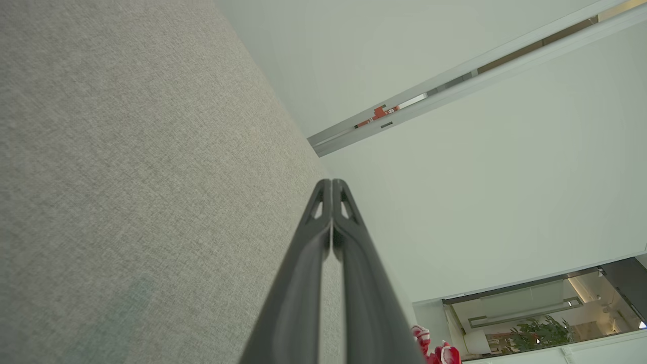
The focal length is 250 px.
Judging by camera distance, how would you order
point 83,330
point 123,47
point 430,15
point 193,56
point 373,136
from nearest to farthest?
point 83,330 < point 123,47 < point 193,56 < point 430,15 < point 373,136

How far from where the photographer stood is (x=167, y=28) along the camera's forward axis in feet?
0.747

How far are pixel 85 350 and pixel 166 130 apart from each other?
14.1 cm

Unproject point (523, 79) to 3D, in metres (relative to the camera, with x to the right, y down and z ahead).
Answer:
(0.503, -0.238, 0.599)

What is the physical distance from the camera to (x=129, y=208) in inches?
5.79

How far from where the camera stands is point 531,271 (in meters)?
0.980

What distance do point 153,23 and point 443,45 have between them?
614 mm

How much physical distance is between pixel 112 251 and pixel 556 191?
1.059 metres

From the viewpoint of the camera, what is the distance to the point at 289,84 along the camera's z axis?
2.257ft

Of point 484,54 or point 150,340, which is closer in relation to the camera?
point 150,340

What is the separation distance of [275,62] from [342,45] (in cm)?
18.2

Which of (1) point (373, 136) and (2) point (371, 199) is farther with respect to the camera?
(2) point (371, 199)

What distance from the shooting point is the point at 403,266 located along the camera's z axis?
103.8 cm

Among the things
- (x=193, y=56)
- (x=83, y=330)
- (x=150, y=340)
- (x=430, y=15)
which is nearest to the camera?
(x=83, y=330)

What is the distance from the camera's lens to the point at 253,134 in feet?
0.940

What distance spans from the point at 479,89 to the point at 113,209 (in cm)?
77.1

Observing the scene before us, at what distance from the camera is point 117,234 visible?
0.138 m

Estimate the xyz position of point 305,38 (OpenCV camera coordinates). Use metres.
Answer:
(-0.044, -0.345, 0.619)

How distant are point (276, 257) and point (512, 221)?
948mm

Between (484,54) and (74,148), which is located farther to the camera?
(484,54)

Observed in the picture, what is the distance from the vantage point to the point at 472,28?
22.30 inches

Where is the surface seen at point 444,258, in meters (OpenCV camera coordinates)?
(0.490, 0.338, 0.985)

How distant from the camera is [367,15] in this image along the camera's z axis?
579 mm
